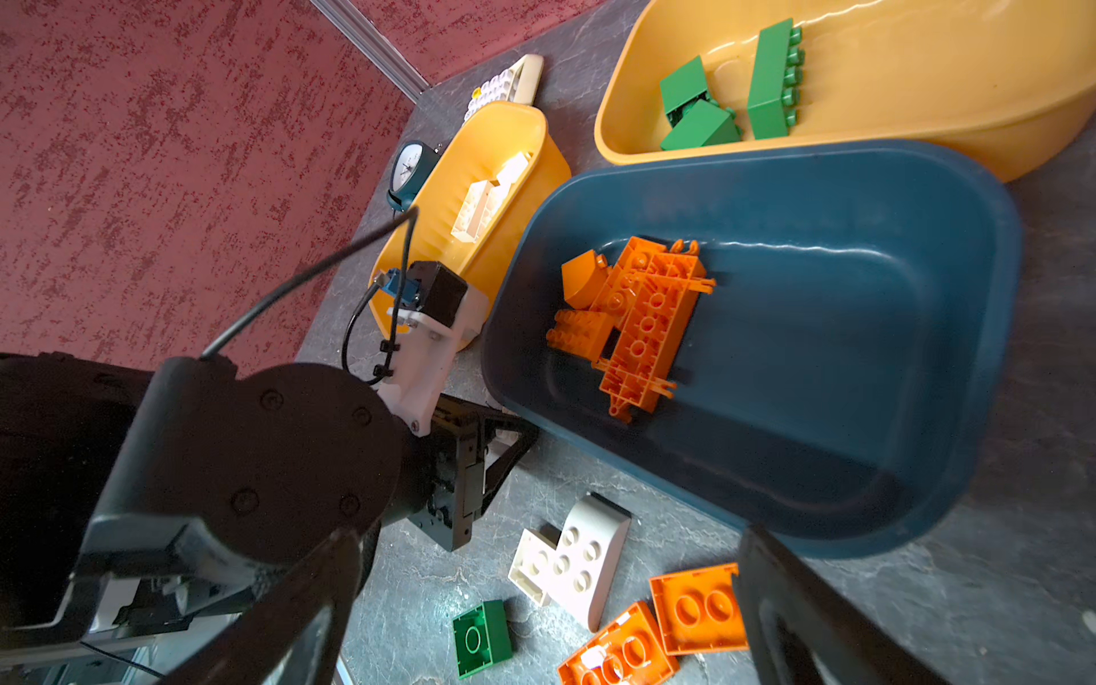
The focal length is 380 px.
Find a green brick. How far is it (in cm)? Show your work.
Position in the image: (778, 63)
Opposite edges: (752, 76), (800, 82)
Size in pixels = √((800 − 752)² + (82 − 76)²) = 48 px
Actual size ≈ 2.9 cm
Distance from the camera = focal length × actual size ÷ size in pixels = 380 × 2.9 ÷ 48 = 23.0 cm
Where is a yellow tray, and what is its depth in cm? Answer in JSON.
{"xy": [976, 75], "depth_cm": 20.3}
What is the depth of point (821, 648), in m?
0.07
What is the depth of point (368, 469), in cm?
13.1
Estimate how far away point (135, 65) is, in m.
0.53
